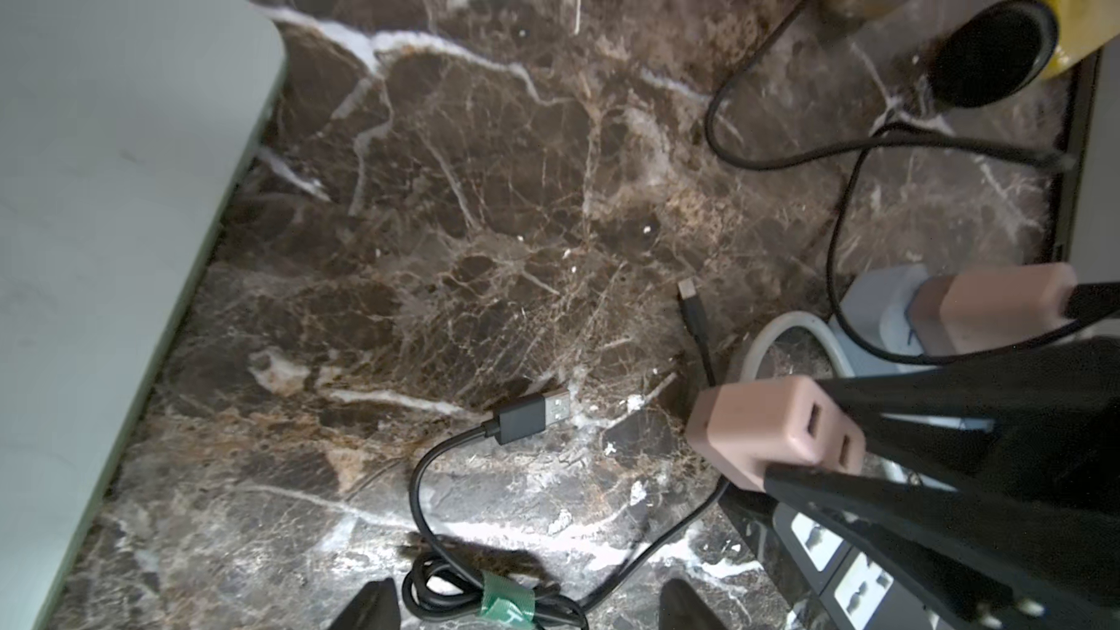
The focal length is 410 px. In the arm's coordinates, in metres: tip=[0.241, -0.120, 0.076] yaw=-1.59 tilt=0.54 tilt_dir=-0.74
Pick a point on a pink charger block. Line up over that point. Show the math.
Pink charger block: at (762, 422)
Going straight down, the gripper lands at: (459, 496)
Error right in the image: about 0.094 m
Error up in the image: about 0.030 m
Image right, in the arm's axes = (cos(yaw), sin(yaw)) = (cos(-1.59), sin(-1.59)) = (-0.019, -1.000)
Image up, in the arm's axes = (-sin(yaw), cos(yaw)) = (1.000, -0.019)
Move = error right * image right + error up * image up = 0.094 * (-0.019, -1.000) + 0.030 * (1.000, -0.019) = (0.028, -0.095) m
Goal = tip + move = (0.241, -0.120) + (0.028, -0.095) = (0.269, -0.215) m
Distance to move = sqrt(0.028^2 + (-0.095)^2) = 0.099 m
Already lined up (within 0.02 m)? 0.099 >= 0.02, so no
